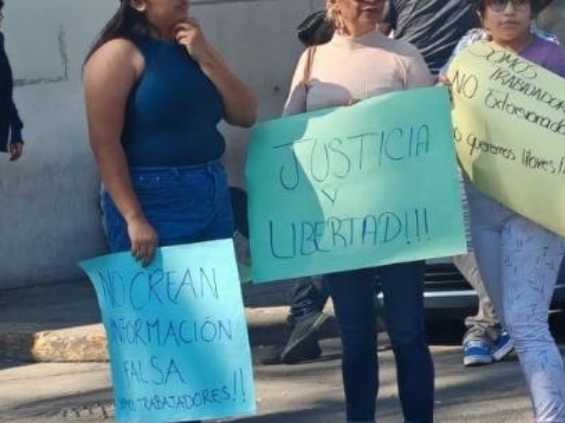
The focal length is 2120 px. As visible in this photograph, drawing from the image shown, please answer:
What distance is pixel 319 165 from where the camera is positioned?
6.70m

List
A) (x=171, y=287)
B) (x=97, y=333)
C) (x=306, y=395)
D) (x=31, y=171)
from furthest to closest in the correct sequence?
1. (x=31, y=171)
2. (x=97, y=333)
3. (x=306, y=395)
4. (x=171, y=287)

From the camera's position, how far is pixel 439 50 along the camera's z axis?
9604 mm

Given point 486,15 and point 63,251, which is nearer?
point 486,15

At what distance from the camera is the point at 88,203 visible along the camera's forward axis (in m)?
13.2

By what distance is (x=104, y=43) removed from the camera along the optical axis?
6.54m

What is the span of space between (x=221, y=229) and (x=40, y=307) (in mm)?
5509

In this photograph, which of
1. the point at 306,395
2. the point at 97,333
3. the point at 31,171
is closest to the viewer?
the point at 306,395

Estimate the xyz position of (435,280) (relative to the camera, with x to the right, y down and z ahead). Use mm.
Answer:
(696, 317, 9680)

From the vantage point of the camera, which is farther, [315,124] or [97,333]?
[97,333]

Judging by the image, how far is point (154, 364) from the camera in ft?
21.4

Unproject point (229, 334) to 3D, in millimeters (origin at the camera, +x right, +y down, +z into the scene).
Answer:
(-161, 377, 6490)

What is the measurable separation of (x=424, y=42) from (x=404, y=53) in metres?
2.76

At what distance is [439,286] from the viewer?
9.67 meters

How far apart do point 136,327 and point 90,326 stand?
4.39m

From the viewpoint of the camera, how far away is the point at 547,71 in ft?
22.7

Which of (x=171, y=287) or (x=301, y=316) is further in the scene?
(x=301, y=316)

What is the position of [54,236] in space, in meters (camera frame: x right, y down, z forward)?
(-1.40, 0.15, 13.06)

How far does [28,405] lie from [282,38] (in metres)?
4.99

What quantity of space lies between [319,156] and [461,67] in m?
0.59

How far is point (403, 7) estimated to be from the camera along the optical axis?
9.64 meters

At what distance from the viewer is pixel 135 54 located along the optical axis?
6.48 m

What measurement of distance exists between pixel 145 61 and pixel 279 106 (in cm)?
753
